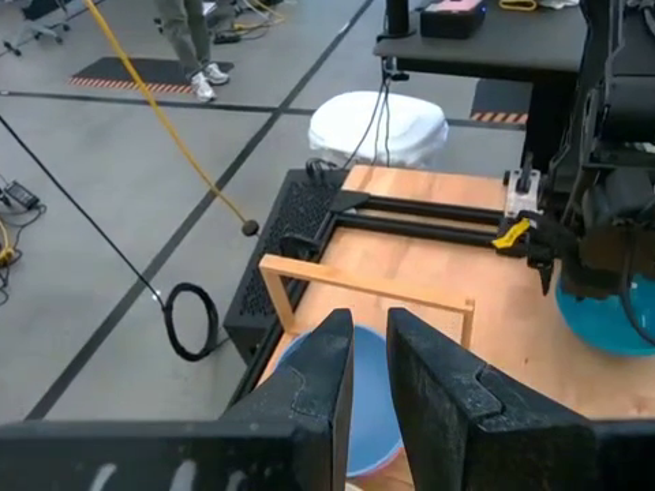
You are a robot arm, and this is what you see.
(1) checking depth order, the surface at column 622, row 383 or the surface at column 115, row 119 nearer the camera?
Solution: the surface at column 622, row 383
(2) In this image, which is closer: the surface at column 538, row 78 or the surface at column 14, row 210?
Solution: the surface at column 538, row 78
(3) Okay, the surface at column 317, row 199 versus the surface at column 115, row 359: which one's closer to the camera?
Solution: the surface at column 317, row 199
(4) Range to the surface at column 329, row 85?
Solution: 2.94 m
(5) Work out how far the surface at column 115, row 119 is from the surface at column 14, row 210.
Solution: 0.92 m
